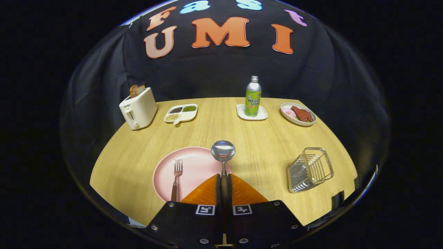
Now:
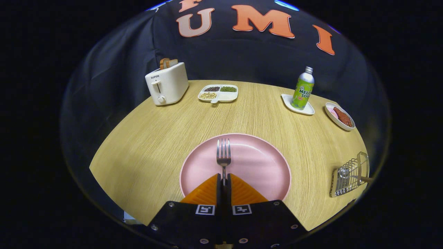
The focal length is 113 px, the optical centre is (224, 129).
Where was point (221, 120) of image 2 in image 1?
[182, 137]
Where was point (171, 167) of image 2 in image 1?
[148, 177]
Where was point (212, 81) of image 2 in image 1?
[177, 102]
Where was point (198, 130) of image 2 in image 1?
[165, 148]
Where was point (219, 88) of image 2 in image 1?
[182, 109]
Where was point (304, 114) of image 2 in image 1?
[256, 120]
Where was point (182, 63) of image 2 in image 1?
[149, 88]
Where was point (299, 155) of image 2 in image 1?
[247, 157]
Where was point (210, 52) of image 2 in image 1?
[173, 73]
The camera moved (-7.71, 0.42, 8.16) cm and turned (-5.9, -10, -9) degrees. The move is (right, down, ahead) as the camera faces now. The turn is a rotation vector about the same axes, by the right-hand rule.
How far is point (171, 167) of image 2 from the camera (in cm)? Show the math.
In image 1: (148, 177)
Lens distortion: too large to triangulate
Depth by eye ≈ 21.6 cm
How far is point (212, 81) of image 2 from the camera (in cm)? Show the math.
In image 1: (177, 102)
Lens distortion: too large to triangulate
Depth by eye ≈ 61.9 cm
